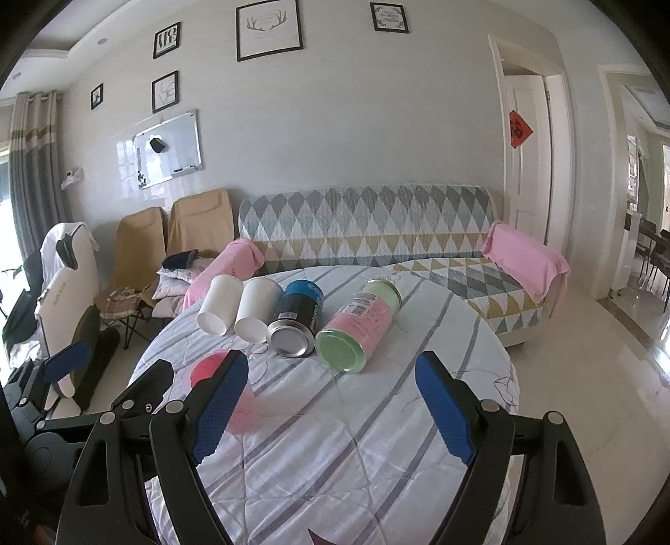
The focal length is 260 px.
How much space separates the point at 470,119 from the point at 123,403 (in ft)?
6.351

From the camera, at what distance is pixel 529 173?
1.801 m

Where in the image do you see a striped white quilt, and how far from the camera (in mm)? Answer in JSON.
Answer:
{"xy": [356, 439], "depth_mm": 210}

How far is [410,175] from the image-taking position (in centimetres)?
144.1

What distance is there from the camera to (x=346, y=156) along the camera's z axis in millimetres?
1395

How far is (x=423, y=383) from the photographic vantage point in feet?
0.332

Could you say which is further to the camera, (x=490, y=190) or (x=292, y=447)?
(x=490, y=190)

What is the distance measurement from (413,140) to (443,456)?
161.9cm

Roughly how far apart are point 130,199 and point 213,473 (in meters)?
2.071

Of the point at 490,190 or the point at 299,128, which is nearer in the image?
the point at 299,128

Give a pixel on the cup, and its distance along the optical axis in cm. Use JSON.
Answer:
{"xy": [247, 411], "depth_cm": 24.4}

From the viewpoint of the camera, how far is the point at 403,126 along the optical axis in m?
1.304

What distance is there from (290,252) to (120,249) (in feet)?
4.507

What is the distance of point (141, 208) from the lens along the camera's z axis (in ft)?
4.876

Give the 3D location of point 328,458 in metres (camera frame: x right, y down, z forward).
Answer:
(-0.001, 0.153, 0.194)

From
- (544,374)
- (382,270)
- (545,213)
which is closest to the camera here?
(382,270)

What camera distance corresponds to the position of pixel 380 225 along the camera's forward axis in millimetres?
1371

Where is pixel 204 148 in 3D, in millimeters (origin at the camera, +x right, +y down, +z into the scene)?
(-804, -883, 1333)

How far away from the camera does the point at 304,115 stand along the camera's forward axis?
50.21 inches
